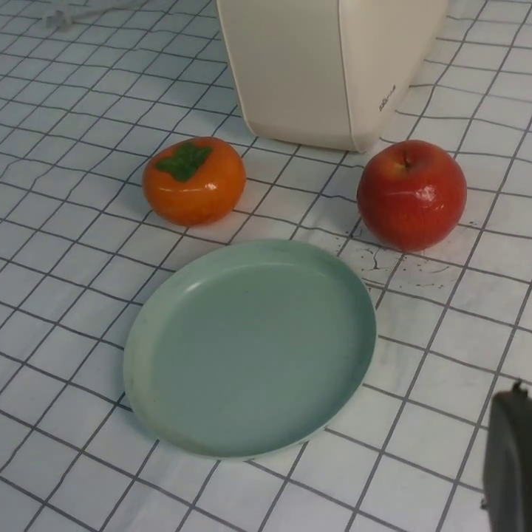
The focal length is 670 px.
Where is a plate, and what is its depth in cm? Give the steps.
Pixel: (252, 346)
Edges: (124, 389), (374, 309)
Span in pixels = √((374 - 124)² + (389 - 309)²) = 262 px
Real span ≈ 18.6 cm
Depth = focal length × real span / span in pixels = 670 × 18.6 / 262 = 47.6 cm
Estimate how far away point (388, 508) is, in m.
0.401
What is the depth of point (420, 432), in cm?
42.7
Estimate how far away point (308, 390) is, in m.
0.459
